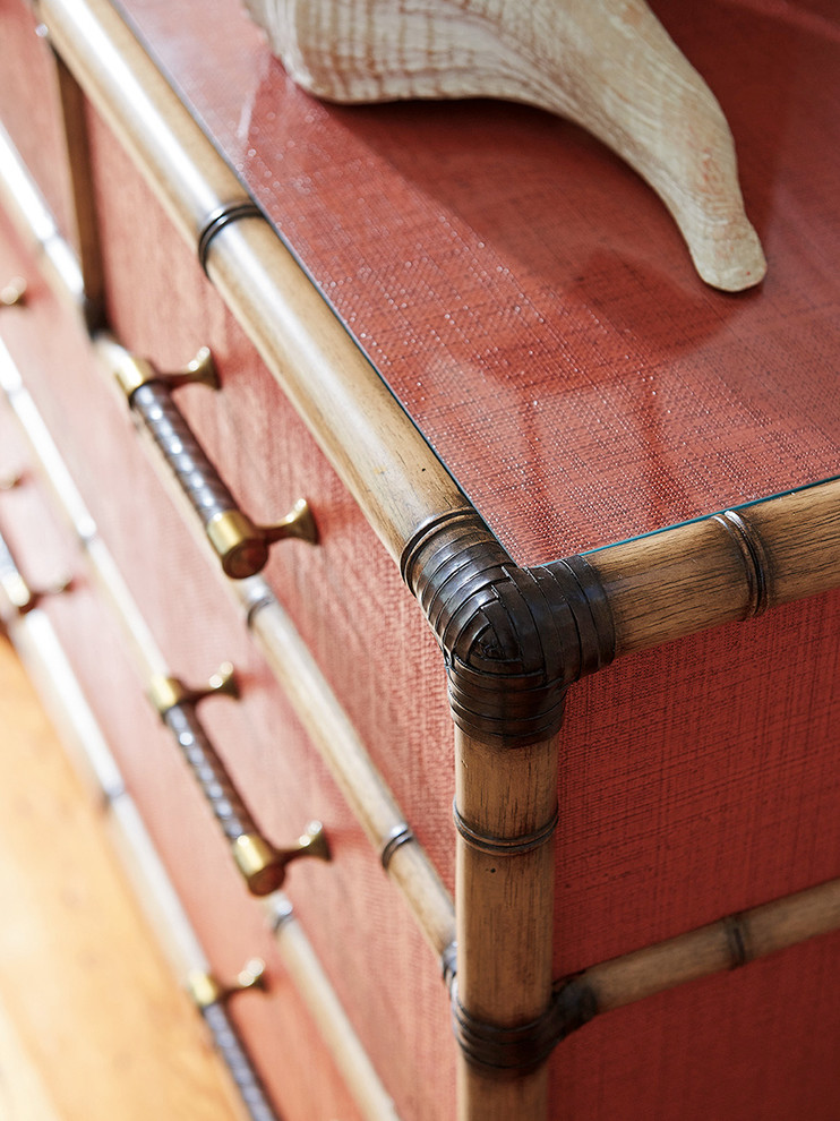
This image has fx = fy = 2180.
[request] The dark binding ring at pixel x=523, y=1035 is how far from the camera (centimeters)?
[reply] ~83 centimeters.
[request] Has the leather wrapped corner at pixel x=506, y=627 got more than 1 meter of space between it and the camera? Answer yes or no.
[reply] No.
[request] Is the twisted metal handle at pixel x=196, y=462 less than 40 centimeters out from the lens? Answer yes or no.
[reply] No.
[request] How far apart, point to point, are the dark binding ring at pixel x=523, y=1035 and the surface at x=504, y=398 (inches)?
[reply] ~10 inches.
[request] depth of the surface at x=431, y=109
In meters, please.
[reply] ~0.95 meters.
